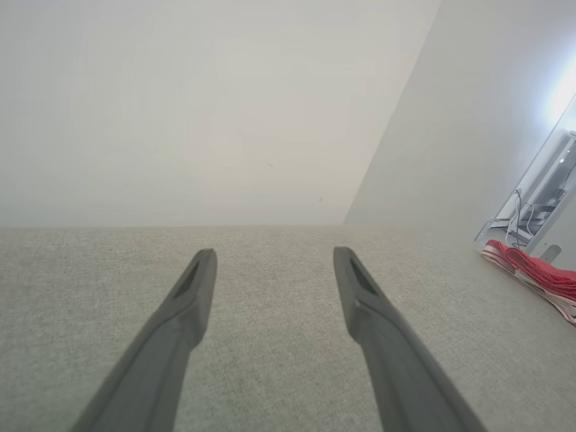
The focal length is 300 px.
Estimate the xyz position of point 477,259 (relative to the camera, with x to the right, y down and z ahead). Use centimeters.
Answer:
(28.3, 6.5, 44.7)

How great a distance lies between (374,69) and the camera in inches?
20.67

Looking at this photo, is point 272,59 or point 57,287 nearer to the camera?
point 57,287

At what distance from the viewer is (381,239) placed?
0.404 metres

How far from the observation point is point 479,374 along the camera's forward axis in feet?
0.729

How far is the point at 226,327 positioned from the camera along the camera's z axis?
0.192 m

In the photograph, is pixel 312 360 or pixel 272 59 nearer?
pixel 312 360

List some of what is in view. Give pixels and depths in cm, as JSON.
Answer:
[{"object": "garment", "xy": [561, 291], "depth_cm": 37.7}]

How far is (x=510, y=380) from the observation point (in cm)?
22.7

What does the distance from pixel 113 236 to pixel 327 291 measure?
192 millimetres

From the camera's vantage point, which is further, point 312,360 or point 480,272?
point 480,272

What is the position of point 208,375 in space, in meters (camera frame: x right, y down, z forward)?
(-0.043, 0.086, 0.160)

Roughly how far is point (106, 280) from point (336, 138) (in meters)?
0.467

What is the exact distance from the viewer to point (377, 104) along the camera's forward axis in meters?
0.571

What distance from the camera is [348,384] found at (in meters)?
0.180

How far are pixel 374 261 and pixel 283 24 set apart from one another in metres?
0.343

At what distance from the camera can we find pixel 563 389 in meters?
0.239

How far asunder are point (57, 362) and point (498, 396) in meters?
0.277
